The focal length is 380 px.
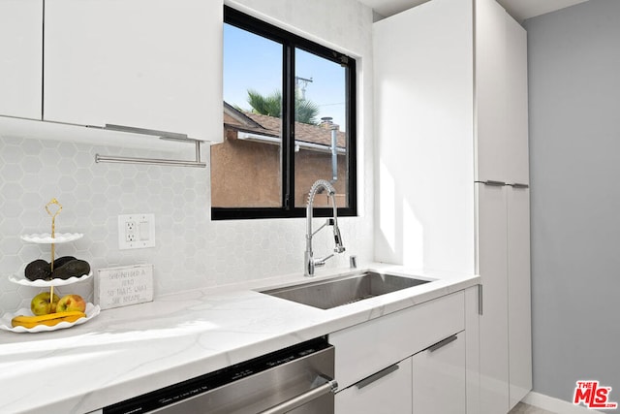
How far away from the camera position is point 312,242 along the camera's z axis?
2.14 metres

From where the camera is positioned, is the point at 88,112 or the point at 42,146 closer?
the point at 88,112

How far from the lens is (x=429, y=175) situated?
7.38 feet

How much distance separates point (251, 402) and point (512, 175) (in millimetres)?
2160

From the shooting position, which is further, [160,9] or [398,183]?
[398,183]

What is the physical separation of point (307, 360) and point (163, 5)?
1.15 meters

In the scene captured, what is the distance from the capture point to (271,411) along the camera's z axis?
1.04m

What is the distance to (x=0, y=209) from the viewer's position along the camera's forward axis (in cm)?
119

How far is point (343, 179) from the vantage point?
8.21 ft

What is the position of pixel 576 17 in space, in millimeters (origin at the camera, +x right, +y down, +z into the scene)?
(1738, -1230, 2504)

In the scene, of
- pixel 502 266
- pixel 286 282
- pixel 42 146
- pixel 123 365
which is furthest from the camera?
pixel 502 266

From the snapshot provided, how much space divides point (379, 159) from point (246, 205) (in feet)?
3.25

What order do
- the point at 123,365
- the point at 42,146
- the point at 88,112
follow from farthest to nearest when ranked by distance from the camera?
the point at 42,146 > the point at 88,112 > the point at 123,365

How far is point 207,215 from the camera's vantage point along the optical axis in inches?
67.0

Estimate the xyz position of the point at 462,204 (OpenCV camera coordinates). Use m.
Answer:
(0.84, -0.02, 2.12)

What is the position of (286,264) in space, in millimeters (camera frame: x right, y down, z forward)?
(-124, 298, 2002)

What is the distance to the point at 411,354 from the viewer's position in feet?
5.23

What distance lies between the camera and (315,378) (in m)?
1.17

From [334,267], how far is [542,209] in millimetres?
1529

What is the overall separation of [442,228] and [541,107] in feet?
4.06

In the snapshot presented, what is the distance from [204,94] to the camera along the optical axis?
49.6 inches

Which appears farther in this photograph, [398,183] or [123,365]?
[398,183]

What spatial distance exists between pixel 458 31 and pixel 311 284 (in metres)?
1.59
